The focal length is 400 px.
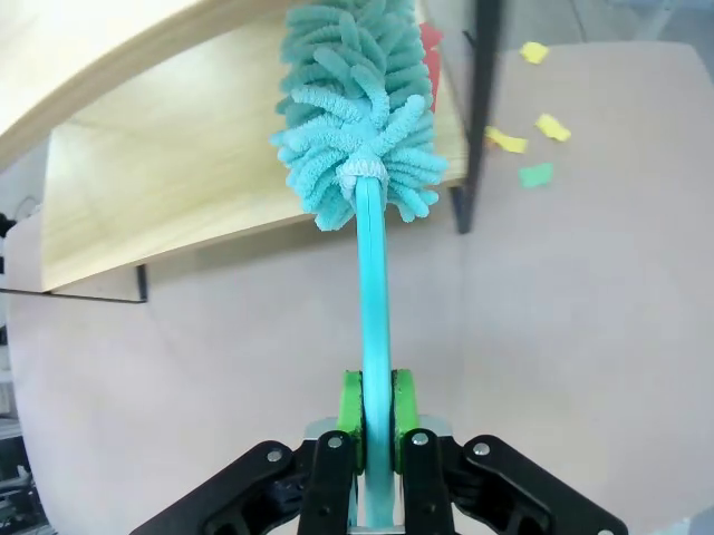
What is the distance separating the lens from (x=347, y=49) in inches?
5.18

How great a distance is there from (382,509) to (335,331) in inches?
11.76

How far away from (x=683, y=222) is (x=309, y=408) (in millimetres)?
464

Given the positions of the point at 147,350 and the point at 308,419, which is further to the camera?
the point at 147,350

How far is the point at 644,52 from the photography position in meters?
0.354

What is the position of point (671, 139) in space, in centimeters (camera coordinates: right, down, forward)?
(36.5, -15.8, 34.3)

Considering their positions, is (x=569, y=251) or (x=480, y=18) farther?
(x=569, y=251)

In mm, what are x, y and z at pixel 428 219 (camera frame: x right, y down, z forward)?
(75, -58, 401)

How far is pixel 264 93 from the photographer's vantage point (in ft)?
0.903

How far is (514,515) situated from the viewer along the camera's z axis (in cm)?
8.5

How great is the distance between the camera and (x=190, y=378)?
0.448m

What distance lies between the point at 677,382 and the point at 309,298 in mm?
420

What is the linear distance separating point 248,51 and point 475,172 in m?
0.206

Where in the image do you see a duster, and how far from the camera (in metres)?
(355,123), 0.136 metres

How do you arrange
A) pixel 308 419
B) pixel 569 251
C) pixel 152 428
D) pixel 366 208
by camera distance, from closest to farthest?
1. pixel 366 208
2. pixel 569 251
3. pixel 308 419
4. pixel 152 428

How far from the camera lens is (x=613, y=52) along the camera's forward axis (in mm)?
364

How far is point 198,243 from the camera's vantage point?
277mm

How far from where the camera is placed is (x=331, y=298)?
0.417m
